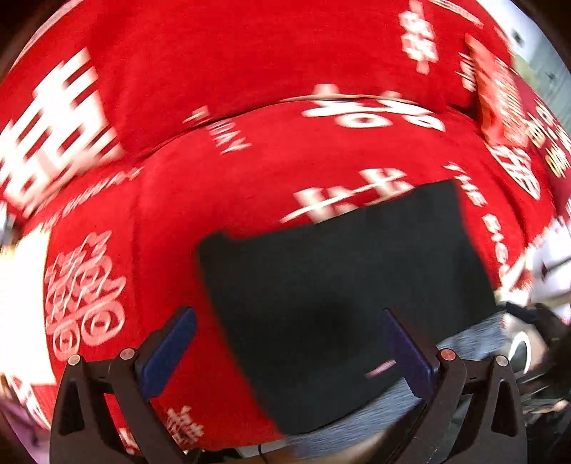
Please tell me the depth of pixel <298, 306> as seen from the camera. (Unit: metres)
0.205 m
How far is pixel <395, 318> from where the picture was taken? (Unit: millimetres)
98 mm
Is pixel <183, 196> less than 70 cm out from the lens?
Yep
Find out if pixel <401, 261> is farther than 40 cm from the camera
Nope
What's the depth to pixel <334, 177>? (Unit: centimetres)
28.7 cm
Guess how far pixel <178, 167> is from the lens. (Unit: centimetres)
32.2 cm
